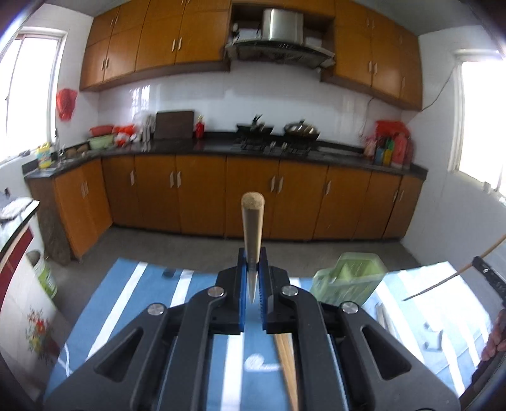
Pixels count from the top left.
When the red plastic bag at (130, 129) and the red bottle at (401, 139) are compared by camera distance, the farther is the red plastic bag.
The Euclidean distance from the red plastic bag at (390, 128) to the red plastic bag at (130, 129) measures 108.5 inches.
